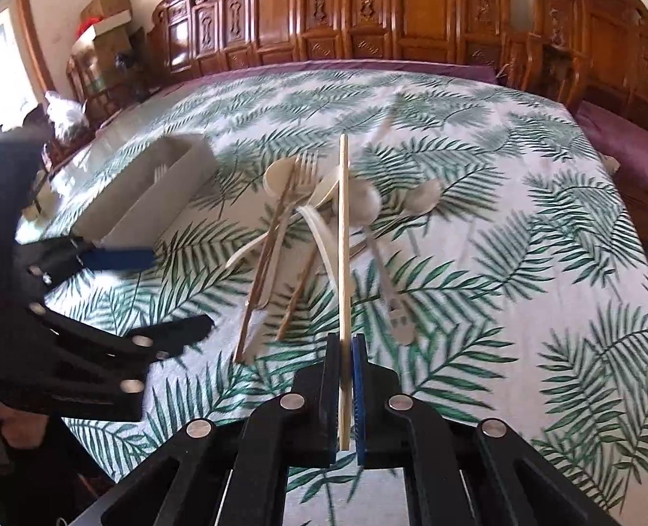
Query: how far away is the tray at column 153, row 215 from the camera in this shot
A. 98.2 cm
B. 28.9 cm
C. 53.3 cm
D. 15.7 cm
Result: B.
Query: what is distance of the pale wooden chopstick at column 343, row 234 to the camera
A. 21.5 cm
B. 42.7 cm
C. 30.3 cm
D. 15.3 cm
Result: D.
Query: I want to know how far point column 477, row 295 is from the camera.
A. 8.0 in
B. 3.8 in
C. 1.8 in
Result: A.
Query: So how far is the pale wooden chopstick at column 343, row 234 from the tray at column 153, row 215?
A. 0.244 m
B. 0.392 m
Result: A.
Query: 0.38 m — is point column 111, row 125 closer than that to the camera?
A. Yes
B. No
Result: B.
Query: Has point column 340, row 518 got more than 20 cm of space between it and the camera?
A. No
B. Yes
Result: A.
